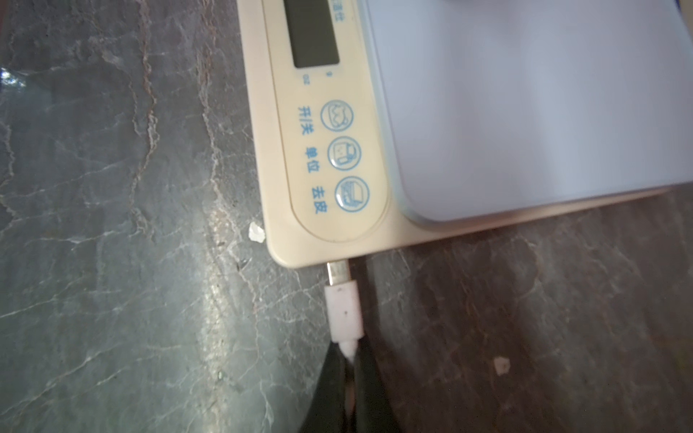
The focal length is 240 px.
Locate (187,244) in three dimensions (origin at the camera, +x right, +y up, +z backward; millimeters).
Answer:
(-65, -13, -102)

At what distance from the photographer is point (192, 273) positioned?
100mm

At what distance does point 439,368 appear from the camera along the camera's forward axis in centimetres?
10.0

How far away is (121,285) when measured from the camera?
98 millimetres

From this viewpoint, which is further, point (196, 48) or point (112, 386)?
point (196, 48)

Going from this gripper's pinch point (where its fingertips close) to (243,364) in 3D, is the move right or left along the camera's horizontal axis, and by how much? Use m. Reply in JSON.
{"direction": "left", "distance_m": 0.039}

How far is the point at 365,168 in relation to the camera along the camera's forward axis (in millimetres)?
88

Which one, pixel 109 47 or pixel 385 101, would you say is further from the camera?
pixel 109 47

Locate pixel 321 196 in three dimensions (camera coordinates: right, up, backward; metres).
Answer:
(-0.007, 0.005, -0.087)

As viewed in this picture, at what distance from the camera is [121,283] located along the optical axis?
3.86 inches

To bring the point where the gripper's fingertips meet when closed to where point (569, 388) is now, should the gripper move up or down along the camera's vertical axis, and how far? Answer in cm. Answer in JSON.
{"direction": "down", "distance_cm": 1.9}

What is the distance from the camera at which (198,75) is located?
0.115m

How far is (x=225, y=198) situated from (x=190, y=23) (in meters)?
0.085

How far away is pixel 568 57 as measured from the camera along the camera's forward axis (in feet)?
0.319

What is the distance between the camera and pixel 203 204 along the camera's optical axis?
10.5 centimetres

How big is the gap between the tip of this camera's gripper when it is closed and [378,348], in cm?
1.5

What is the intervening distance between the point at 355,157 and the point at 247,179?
5.1 cm

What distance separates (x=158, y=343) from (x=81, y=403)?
3.2cm

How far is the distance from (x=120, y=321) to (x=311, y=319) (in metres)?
0.075

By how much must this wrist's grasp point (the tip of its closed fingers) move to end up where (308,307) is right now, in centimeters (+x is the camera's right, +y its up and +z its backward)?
(-1.5, 1.4, -0.6)

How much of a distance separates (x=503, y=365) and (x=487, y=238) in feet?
0.164

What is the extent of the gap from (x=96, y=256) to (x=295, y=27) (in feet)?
0.384

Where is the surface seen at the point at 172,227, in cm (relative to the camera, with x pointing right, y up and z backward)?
(-7.2, -0.6, -10.3)

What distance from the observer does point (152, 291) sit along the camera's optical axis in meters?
0.098

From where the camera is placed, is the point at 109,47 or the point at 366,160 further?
the point at 109,47
